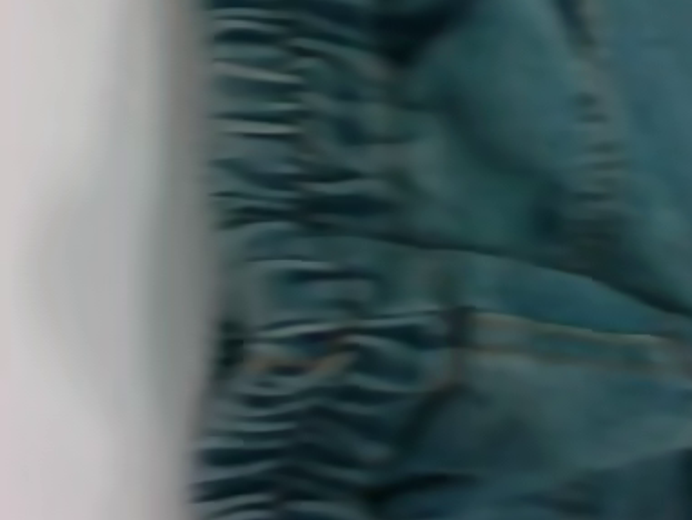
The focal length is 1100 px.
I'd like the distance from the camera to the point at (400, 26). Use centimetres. Its depth is about 24.1 centimetres.
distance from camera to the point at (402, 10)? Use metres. It's 0.242 metres away.
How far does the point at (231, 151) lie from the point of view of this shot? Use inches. Roughly 8.7 inches from the viewpoint.
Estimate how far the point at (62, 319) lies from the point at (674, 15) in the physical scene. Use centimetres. About 20.9 centimetres.
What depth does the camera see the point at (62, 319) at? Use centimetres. It's 20.7 centimetres away.
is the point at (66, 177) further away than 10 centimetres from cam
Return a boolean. True
